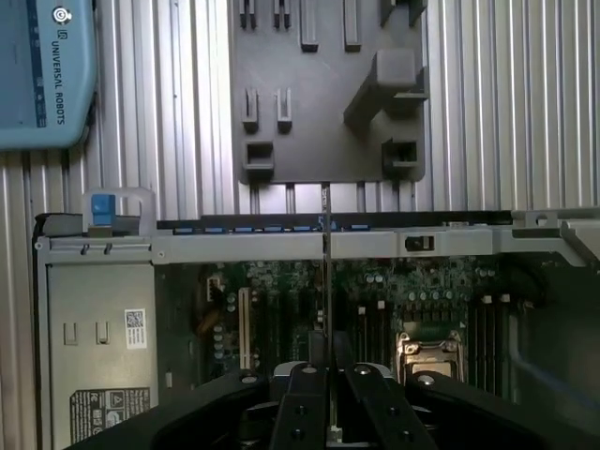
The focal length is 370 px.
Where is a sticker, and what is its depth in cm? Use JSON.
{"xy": [134, 316], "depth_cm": 23.5}
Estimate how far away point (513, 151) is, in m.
0.423
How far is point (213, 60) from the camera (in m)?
0.399
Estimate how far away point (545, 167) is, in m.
0.426
